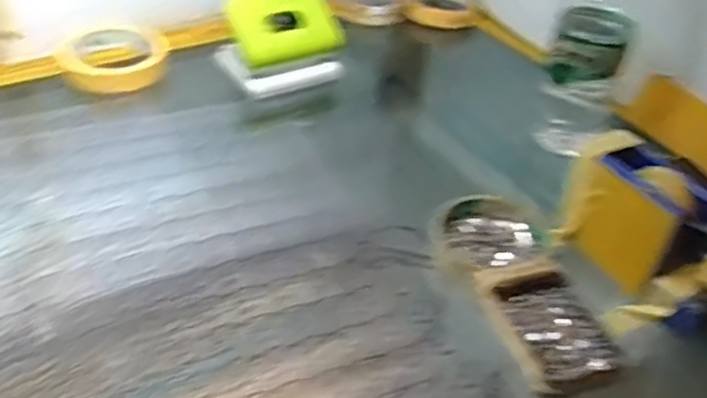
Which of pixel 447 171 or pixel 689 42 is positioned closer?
pixel 689 42

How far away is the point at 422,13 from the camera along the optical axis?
875 mm

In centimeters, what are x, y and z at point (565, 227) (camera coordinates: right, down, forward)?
(16.0, 2.2, 56.3)

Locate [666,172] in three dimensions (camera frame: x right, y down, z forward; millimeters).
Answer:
(214, -18, 509)

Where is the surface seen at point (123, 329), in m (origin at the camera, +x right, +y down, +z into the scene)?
(-0.146, 0.083, 0.476)

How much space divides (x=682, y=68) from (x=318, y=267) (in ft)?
1.242

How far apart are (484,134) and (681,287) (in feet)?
1.662

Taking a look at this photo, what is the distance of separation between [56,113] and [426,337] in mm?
414

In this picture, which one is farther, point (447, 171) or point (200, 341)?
point (447, 171)

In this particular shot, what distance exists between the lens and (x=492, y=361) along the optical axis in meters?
0.478

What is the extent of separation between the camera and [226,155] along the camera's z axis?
0.620m

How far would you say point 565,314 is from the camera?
506 mm

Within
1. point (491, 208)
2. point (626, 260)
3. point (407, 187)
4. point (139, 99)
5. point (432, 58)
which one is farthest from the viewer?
point (407, 187)

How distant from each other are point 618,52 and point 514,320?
0.255m

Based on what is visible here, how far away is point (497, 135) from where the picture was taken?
95.5cm

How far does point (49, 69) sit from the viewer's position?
0.694 m

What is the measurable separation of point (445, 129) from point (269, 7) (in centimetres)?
39.3

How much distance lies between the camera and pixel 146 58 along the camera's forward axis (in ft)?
2.419

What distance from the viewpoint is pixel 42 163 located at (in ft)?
2.010

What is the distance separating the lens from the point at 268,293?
50.8cm

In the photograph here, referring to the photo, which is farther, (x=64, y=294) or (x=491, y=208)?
(x=491, y=208)

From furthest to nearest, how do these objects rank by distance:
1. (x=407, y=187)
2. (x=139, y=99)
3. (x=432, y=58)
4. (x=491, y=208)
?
1. (x=407, y=187)
2. (x=432, y=58)
3. (x=139, y=99)
4. (x=491, y=208)

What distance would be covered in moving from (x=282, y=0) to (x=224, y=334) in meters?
0.346
